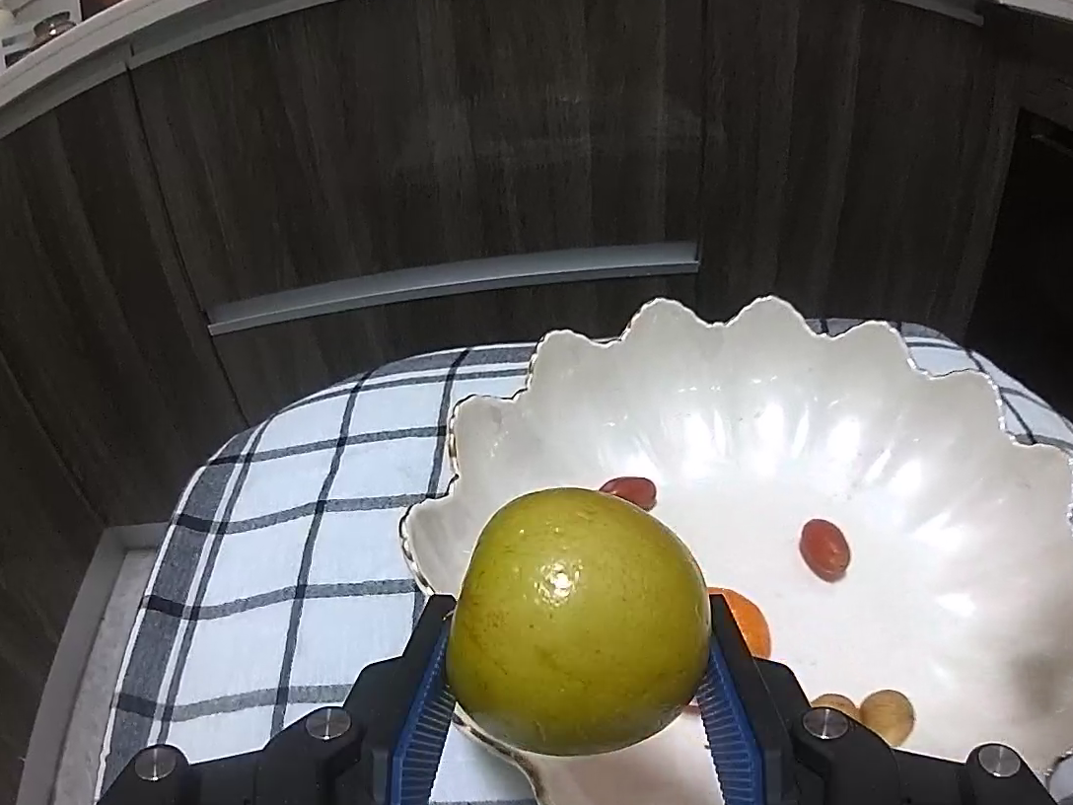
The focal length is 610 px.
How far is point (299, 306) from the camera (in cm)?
62.8
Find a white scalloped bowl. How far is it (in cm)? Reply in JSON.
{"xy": [973, 601], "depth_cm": 22.5}
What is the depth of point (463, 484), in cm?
23.6
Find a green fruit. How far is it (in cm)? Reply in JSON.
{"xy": [579, 622], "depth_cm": 8.3}
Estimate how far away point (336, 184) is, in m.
0.544
